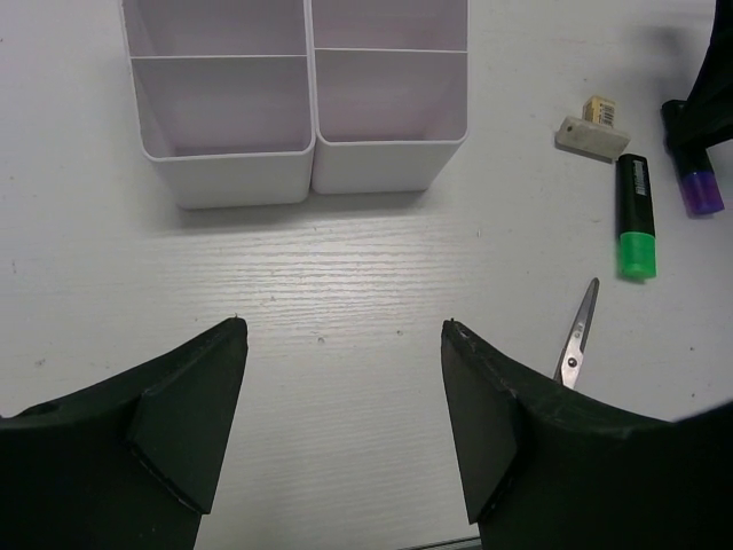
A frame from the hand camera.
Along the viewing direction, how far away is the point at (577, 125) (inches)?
approx. 14.0 in

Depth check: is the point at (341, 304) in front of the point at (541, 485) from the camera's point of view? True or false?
false

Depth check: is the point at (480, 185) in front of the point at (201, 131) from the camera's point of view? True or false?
false

